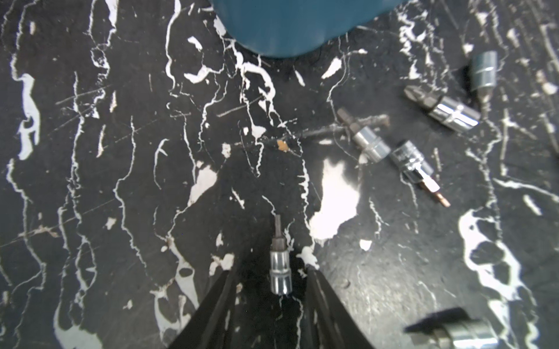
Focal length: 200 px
depth to pixel [326, 76]: 12 cm
pixel [102, 332] camera distance: 10 cm
deeper of pixel [355, 169] and pixel [270, 21]: pixel [355, 169]
